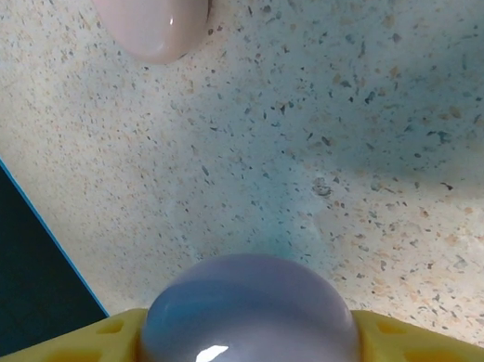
> Choose right or left: which side of the pink case near (x=147, y=6) is the lavender case near (x=249, y=327) on in the image?
A: right
B: left
A: right
> If the lavender case near (x=249, y=327) is your reference, is the pink case near (x=147, y=6) up or down in this image?
A: down
B: up
B: up
> Is the gripper's fingertip position past the pink case near (x=147, y=6) after moving 3.7 centimeters forward?
A: No
B: Yes
A: No
> The lavender case near (x=249, y=327) is where the pink case near (x=147, y=6) needs to go. Does it have to move closer to the camera or farther from the camera?
A: farther
B: closer
B: closer
